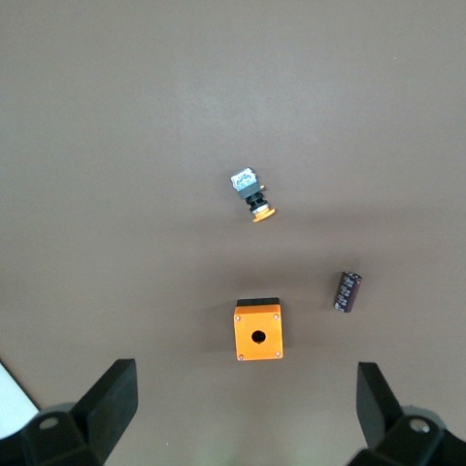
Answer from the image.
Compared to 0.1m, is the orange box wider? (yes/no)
no
